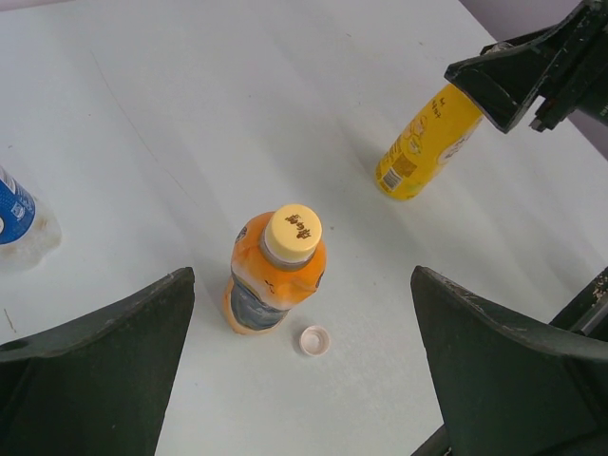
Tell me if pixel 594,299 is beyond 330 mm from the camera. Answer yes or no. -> Yes.
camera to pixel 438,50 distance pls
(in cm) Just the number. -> 64.7
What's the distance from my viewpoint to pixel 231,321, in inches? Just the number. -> 13.8
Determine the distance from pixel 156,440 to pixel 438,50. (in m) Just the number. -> 0.711
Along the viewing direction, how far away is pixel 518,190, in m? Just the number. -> 0.558
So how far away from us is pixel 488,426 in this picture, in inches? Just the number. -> 3.5
